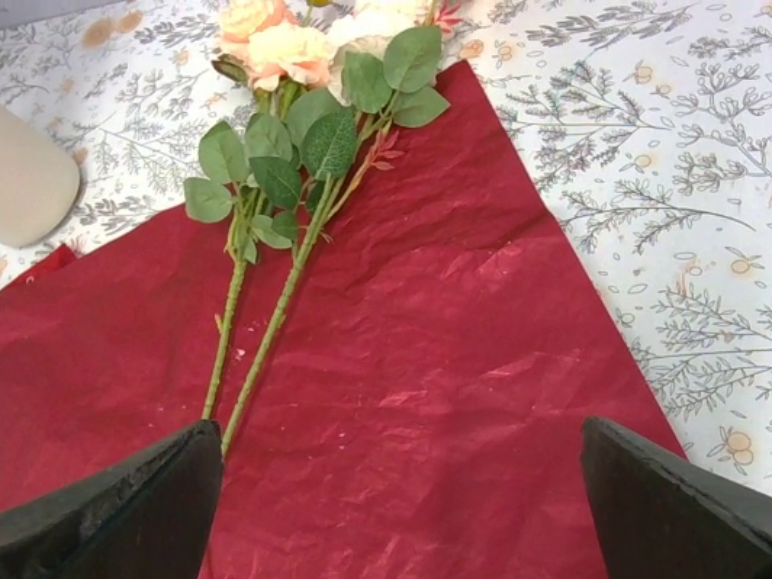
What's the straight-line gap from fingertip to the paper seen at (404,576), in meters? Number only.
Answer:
0.210
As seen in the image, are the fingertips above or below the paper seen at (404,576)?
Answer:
above
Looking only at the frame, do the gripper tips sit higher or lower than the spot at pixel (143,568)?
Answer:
higher
